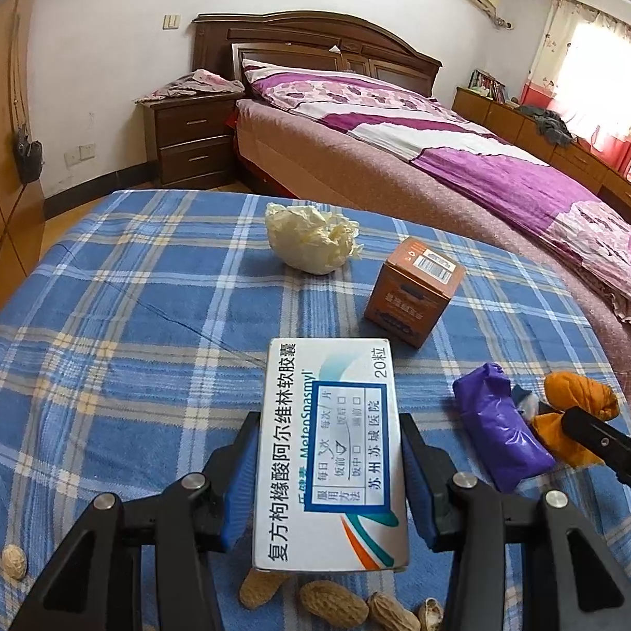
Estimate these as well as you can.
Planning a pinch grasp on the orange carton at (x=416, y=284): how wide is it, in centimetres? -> 4.3 cm.
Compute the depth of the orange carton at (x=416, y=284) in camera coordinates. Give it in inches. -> 6.8 in.
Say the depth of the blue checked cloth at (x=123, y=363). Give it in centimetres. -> 15.5 cm.
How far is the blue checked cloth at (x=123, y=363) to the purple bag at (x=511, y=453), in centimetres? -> 22.2 cm.
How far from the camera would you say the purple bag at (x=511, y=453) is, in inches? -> 5.7 in.
